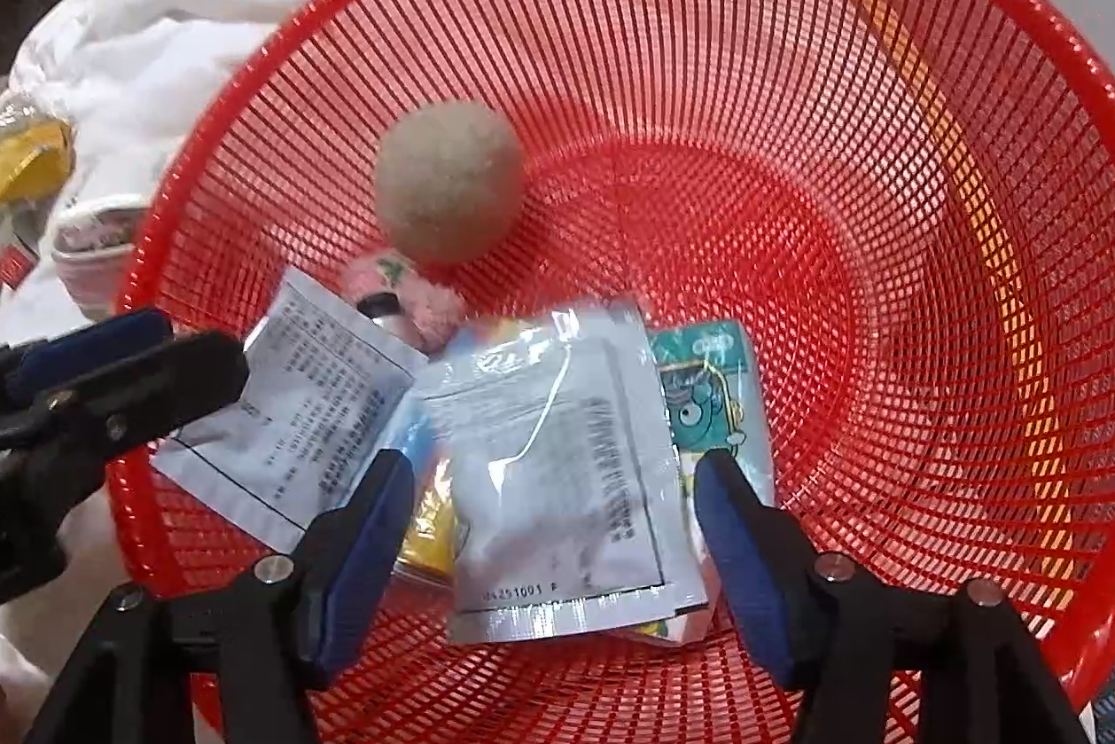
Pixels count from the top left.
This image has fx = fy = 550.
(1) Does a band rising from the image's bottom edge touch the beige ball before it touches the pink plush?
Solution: no
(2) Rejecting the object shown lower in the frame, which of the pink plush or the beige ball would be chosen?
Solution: the beige ball
